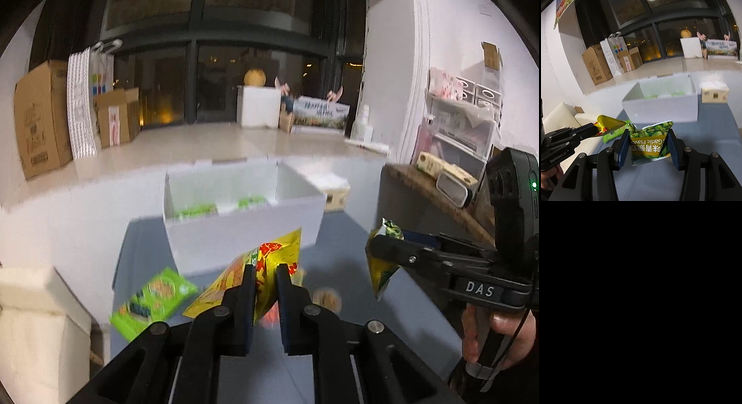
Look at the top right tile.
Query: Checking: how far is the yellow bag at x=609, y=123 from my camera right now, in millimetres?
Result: 174 millimetres
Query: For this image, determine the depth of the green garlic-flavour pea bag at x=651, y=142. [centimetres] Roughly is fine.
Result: 10 centimetres
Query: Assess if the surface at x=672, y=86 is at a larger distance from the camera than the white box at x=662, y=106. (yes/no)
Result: Yes
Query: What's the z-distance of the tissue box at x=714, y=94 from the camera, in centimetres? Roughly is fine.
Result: 32 centimetres
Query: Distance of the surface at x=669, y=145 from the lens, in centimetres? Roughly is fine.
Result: 9 centimetres
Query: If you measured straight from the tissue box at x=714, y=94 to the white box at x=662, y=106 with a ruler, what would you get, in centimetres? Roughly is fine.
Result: 25 centimetres
